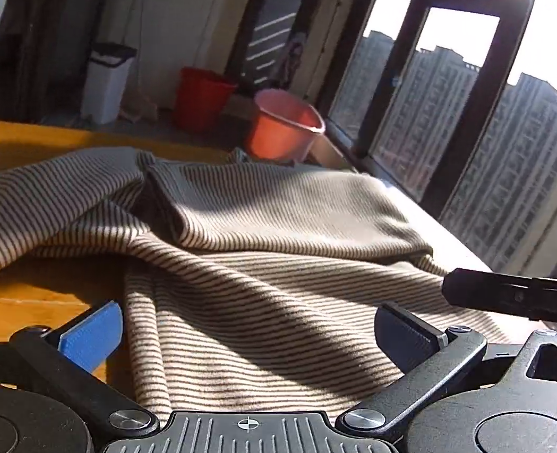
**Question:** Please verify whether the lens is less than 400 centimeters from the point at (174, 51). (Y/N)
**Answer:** Y

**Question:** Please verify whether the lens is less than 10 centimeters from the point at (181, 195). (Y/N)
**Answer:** N

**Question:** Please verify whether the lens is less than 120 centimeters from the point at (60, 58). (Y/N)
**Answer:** N

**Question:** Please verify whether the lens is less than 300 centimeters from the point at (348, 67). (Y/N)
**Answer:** Y

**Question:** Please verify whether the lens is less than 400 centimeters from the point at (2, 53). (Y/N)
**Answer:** Y

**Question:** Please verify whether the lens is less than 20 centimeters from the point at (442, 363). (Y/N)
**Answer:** Y

